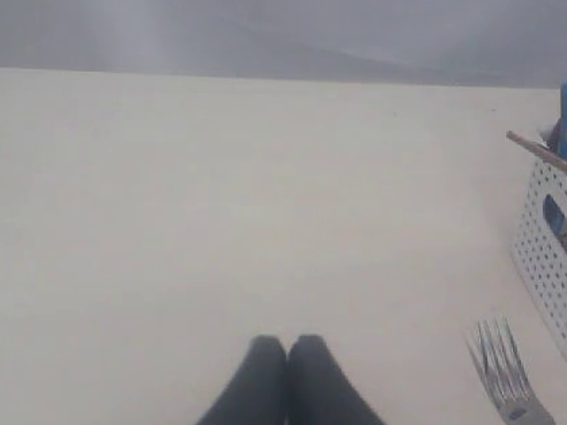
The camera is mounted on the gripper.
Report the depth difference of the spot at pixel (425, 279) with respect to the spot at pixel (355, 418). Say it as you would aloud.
thirty-four centimetres
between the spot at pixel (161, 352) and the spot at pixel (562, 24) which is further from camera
the spot at pixel (562, 24)
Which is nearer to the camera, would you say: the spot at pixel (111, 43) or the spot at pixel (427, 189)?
the spot at pixel (427, 189)
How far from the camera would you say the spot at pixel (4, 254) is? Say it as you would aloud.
forty-one centimetres
